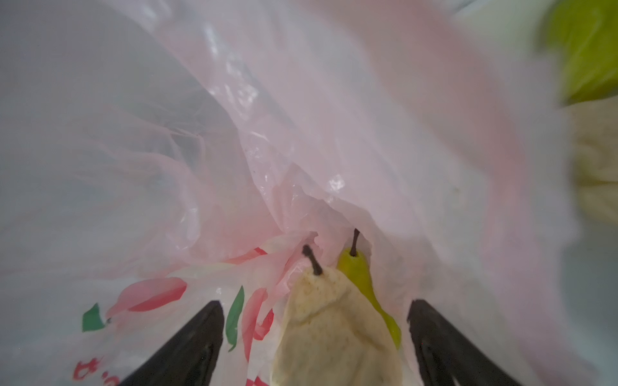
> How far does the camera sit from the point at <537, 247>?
~0.159 m
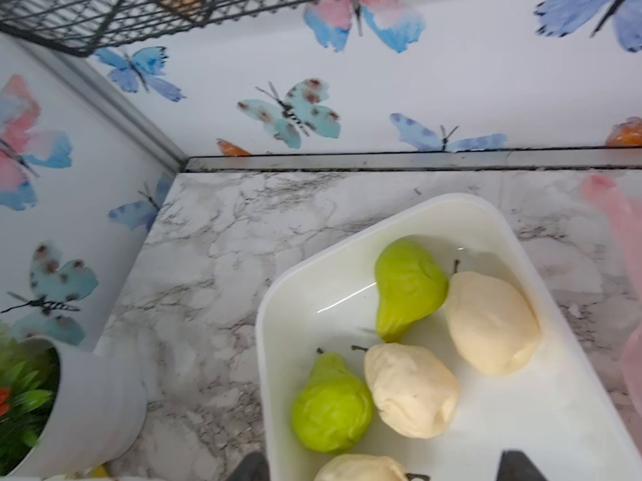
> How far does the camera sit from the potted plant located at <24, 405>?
~0.364 m
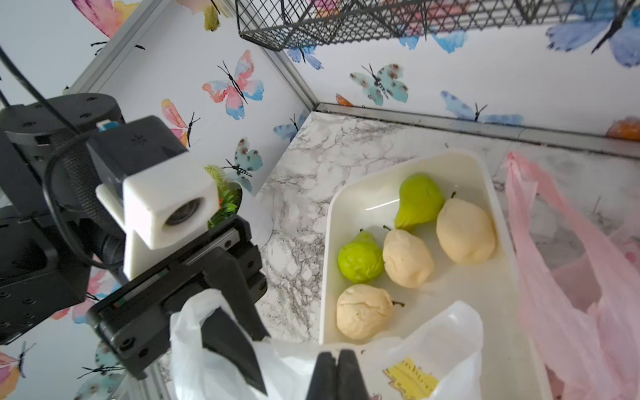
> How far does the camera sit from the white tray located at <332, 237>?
~0.465 m
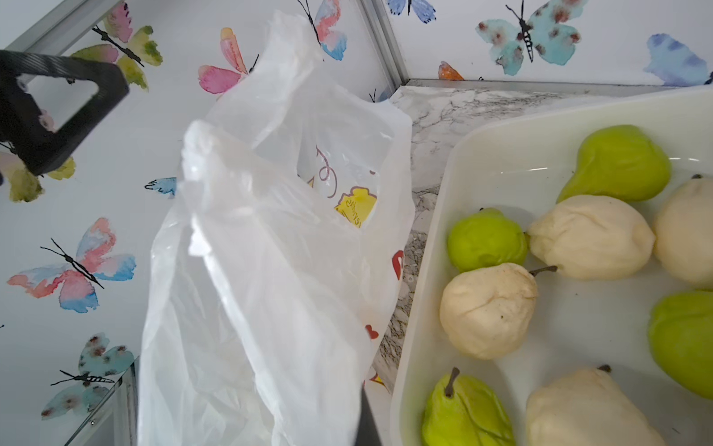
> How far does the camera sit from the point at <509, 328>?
~0.250 m
